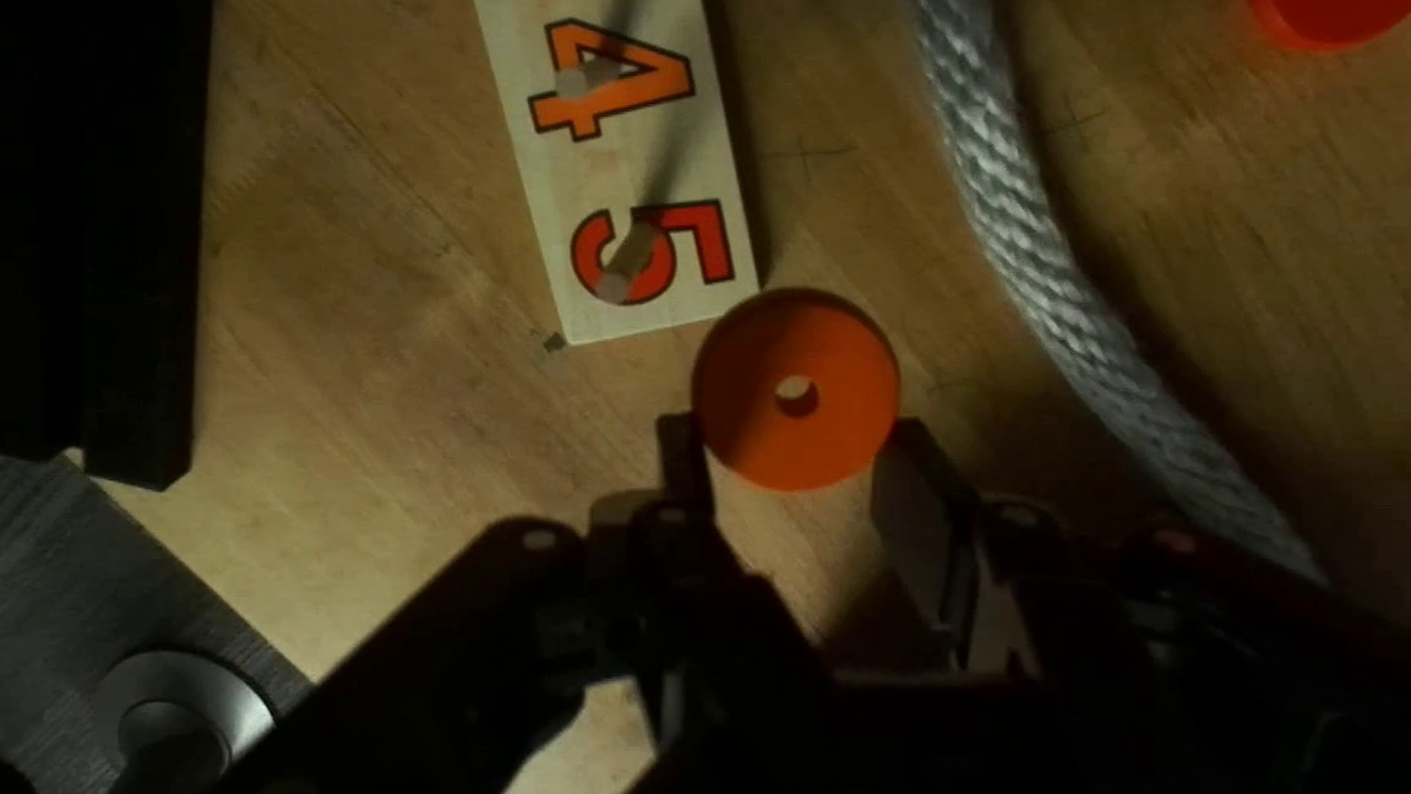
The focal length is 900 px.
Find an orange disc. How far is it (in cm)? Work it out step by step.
Position in the image: (799, 369)
Opposite edges: (693, 390), (899, 390)
Size in the image = 899 - 693 = 206 px
Actual size ~ 3.6 cm
Depth = focal length * actual size / size in the image = 900 * 3.6 / 206 = 15.7 cm
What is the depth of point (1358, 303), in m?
0.223
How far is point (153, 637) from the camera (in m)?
1.482
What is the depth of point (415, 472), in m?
0.278
